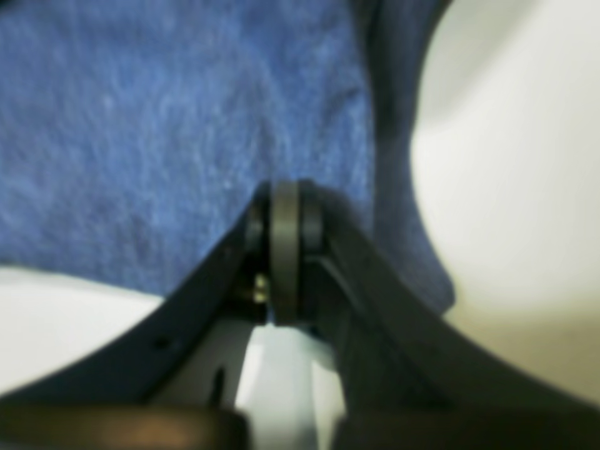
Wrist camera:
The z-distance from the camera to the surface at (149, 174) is 0.133 metres.
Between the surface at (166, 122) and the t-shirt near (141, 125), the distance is 0.011 metres.
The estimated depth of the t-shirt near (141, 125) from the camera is 0.134 metres.
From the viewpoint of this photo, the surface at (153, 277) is 0.132 metres away.
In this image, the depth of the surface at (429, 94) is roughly 0.128 metres.
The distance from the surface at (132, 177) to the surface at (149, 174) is 0.008 metres.
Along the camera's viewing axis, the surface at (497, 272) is 0.131 metres out.
